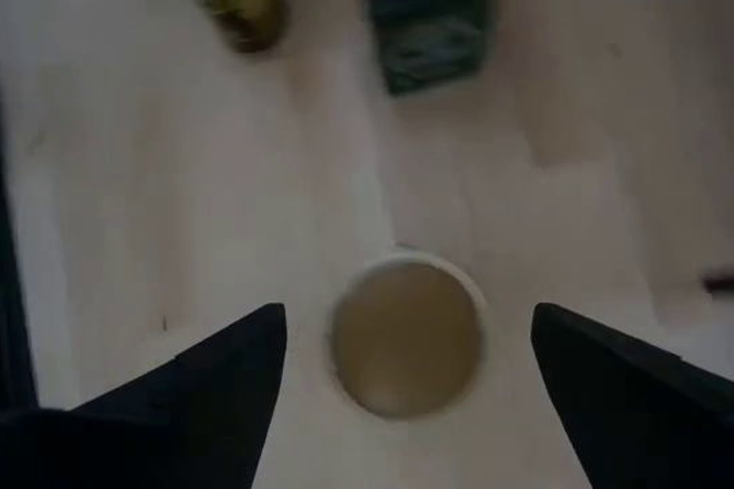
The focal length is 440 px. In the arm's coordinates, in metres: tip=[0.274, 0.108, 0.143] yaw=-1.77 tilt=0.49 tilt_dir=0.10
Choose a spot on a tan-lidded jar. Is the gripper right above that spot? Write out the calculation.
Tan-lidded jar: pixel (408, 334)
Where the gripper would land: (416, 315)
Offset right in the picture ≈ -0.003 m
Offset up in the picture ≈ -0.006 m
Picture right, in the arm's axes = (cos(yaw), sin(yaw)) = (cos(-1.77), sin(-1.77)) = (-0.198, -0.980)
Picture up, in the arm's axes = (-sin(yaw), cos(yaw)) = (0.980, -0.198)
Move = offset right × picture right + offset up × picture up = -0.003 × (-0.198, -0.980) + (-0.006) × (0.980, -0.198) = (-0.005, 0.004) m
Target = tip + move = (0.274, 0.108) + (-0.005, 0.004) = (0.269, 0.112) m
Distance to move = √((-0.005)² + 0.004²) = 0.006 m
Lined up (within 0.02 m)? 0.006 < 0.02, so yes
